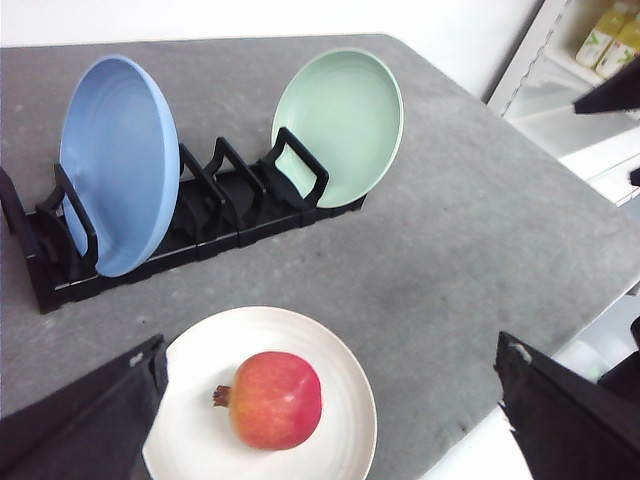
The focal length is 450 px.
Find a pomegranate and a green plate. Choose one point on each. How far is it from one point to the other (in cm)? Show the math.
Pomegranate: pixel (276, 400), depth: about 36.3 cm
Green plate: pixel (340, 121), depth: about 60.8 cm
Difference in the image plane: about 29.2 cm
Depth difference = 60.8 - 36.3 = 24.5 cm
Straight-line distance = sqrt(difference in the image plane^2 + depth difference^2) = sqrt(29.2^2 + 24.5^2) = 38.1 cm
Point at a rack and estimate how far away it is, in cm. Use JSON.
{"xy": [199, 216], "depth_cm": 52.8}
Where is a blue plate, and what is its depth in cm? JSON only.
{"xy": [119, 160], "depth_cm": 46.4}
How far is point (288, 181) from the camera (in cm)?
61.6
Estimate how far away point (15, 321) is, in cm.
41.1
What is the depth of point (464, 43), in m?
1.448
